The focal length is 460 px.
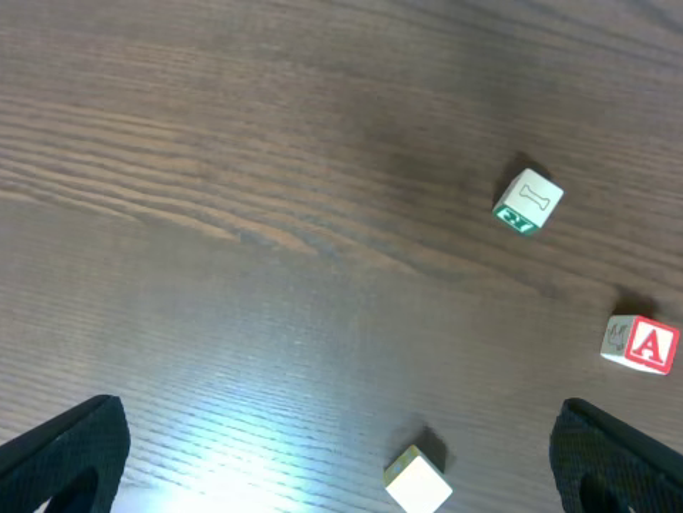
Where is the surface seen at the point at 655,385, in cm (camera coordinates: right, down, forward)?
(21.7, 8.9, 32.0)

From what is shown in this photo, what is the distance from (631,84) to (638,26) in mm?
49

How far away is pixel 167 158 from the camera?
348 mm

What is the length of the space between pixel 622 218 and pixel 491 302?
0.377ft

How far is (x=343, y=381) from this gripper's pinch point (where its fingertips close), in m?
0.235

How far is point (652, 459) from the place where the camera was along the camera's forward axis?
68 mm

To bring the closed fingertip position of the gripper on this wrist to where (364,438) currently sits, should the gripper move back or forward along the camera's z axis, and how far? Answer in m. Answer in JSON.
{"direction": "forward", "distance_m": 0.223}

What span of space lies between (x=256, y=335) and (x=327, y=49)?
22.4 cm

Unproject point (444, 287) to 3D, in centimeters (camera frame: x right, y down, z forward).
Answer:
(7.3, 2.2, 33.1)

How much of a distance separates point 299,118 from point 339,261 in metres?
0.113

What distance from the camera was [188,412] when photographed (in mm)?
323

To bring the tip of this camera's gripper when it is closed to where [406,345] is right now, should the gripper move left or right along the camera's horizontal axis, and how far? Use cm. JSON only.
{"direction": "right", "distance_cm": 4.7}

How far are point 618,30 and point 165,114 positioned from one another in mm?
355

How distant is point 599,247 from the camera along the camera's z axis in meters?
0.334

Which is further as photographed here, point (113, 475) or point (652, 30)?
point (652, 30)

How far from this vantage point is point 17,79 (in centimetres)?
35.9

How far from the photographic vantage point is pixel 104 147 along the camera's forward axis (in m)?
0.350

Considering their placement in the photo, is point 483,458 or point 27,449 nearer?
point 27,449

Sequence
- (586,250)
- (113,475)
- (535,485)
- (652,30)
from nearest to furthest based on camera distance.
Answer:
1. (113,475)
2. (535,485)
3. (586,250)
4. (652,30)

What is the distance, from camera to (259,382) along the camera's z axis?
32.4 cm

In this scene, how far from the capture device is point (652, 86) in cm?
35.0

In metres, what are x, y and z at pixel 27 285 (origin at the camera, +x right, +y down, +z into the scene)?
(-0.232, 0.022, 0.336)

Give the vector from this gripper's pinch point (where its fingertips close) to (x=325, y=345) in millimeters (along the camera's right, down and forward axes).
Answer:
(-10, 29, 232)

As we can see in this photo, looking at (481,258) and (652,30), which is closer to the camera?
(481,258)

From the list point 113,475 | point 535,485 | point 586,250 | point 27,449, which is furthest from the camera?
point 586,250

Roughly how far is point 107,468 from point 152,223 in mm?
278

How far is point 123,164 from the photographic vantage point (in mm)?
348
